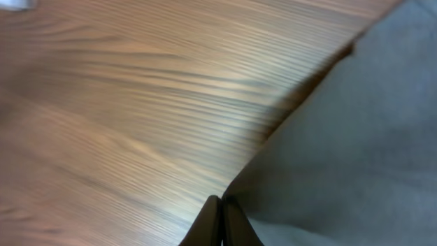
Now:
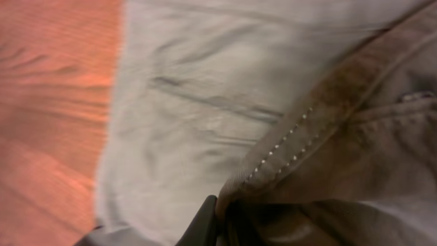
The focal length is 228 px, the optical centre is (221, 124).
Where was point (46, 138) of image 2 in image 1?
[76, 98]
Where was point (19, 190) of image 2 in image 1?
[34, 151]
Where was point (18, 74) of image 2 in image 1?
[54, 40]
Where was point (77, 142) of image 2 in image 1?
[111, 100]
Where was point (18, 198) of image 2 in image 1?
[31, 159]
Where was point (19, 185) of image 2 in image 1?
[35, 146]
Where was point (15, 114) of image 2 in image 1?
[43, 77]
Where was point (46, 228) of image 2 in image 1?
[60, 186]
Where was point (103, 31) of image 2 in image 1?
[150, 9]
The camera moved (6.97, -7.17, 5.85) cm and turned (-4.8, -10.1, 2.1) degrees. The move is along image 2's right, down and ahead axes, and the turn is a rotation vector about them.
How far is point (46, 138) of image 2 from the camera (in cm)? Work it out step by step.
Match in image 1: (76, 98)
Lens distortion: small
With the camera's turn undone = (76, 98) rotated by (4.8, 10.1, -2.1) degrees = (125, 86)
Disparity in x = 125 - 46 = 79 px
Pixels from centre = 125 - 221 = -96 px
Depth = (focal length · move right - pixels from centre · move ahead) / disparity = (228 · 6.97 - (-96) · 5.85) / 79 = (1589.16 - (-561.6)) / 79 = 2150.76 / 79 = 27.2 cm
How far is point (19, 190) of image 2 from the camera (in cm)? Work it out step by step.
Match in image 1: (34, 151)
Lens distortion: small
With the camera's turn undone = (34, 151) rotated by (4.8, 10.1, -2.1) degrees = (95, 135)
Disparity in x = 95 - 19 = 76 px
Pixels from centre = 95 - 221 = -126 px
Depth = (focal length · move right - pixels from centre · move ahead) / disparity = (228 · 6.97 - (-126) · 5.85) / 76 = (1589.16 - (-737.1)) / 76 = 2326.26 / 76 = 30.6 cm
